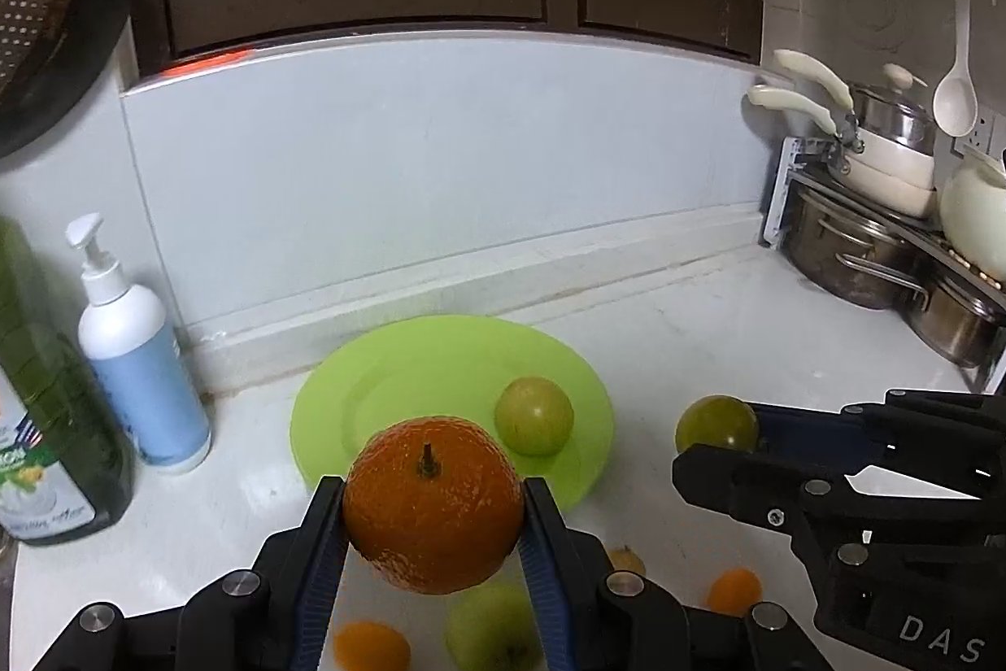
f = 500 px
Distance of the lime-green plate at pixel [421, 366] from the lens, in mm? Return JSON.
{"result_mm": 398}

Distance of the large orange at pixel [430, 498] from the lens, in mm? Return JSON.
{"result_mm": 93}

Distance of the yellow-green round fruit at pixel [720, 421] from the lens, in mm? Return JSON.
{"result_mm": 132}

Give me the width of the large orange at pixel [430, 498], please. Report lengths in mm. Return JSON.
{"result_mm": 39}

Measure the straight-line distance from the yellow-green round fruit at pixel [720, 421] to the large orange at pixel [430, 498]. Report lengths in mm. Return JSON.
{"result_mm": 96}

